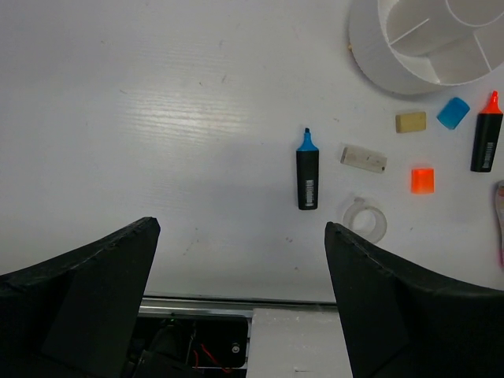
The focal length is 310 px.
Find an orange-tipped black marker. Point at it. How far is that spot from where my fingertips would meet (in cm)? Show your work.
Where the fingertips would meet: at (239, 226), depth ≈ 14.9 cm
Orange-tipped black marker: at (491, 117), depth ≈ 37.5 cm
Forward = object depth - fingertip depth = 37.5 - 14.9 = 22.6 cm
Right of the fingertips ≈ 29.9 cm
Down from the fingertips ≈ -10.8 cm
Straight-line distance = √(forward² + right² + down²) = √(22.6² + 29.9² + (-10.8)²) = 39.0 cm
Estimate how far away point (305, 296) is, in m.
0.413
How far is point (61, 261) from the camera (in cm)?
9.2
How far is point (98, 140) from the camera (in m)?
0.361
